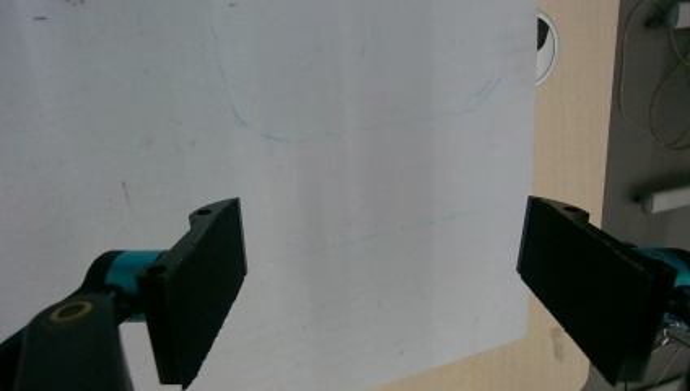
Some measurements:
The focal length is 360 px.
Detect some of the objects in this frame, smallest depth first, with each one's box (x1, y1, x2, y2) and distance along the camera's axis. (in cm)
white board: [0, 0, 535, 391], 22.7 cm
white power strip: [640, 186, 690, 213], 118.1 cm

